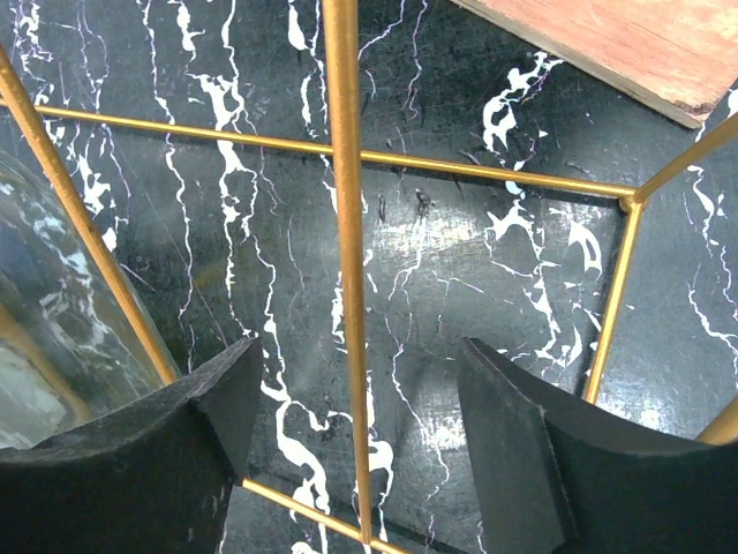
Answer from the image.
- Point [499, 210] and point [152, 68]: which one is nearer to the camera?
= point [499, 210]
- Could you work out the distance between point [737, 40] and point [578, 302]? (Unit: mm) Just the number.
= 130
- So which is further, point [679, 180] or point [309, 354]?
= point [309, 354]
